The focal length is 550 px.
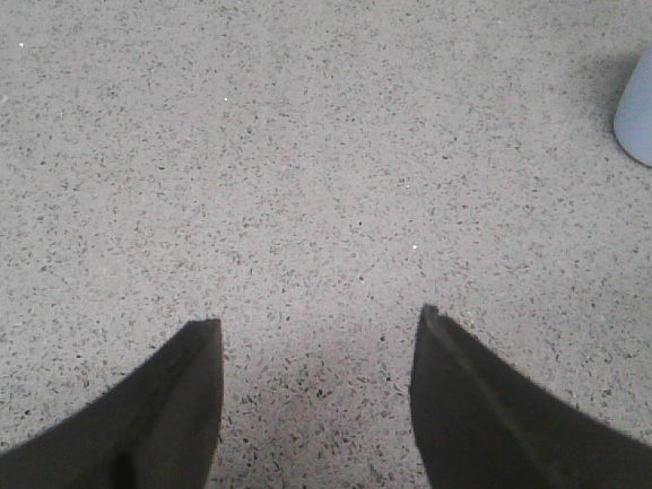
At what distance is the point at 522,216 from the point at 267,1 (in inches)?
8.69

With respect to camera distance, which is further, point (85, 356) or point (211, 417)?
point (85, 356)

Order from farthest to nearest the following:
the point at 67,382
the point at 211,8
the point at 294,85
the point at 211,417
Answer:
1. the point at 211,8
2. the point at 294,85
3. the point at 67,382
4. the point at 211,417

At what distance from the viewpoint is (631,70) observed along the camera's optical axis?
367 mm

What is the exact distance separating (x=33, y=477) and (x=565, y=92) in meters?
0.366

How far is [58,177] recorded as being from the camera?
0.996ft

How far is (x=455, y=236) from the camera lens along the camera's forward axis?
304 millimetres

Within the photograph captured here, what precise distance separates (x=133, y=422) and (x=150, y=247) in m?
0.221

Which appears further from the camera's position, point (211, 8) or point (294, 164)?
point (211, 8)

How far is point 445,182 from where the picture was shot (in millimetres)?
319

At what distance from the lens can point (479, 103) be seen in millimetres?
346

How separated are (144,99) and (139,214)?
7.8cm

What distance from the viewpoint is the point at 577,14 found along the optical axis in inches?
15.23

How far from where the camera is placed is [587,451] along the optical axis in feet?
0.233

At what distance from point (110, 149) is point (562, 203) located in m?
0.259

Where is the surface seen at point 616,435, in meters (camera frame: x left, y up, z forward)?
(-0.038, -0.025, 0.074)

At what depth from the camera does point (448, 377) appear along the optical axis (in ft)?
0.329

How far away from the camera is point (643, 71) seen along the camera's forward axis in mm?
303

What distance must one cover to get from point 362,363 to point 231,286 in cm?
7.6

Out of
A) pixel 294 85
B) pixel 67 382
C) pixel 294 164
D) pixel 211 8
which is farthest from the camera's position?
pixel 211 8

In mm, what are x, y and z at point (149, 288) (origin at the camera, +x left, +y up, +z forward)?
(89, -22, 279)

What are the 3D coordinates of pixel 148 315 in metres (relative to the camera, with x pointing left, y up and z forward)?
(0.087, -0.035, 0.273)

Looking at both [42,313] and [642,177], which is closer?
[42,313]
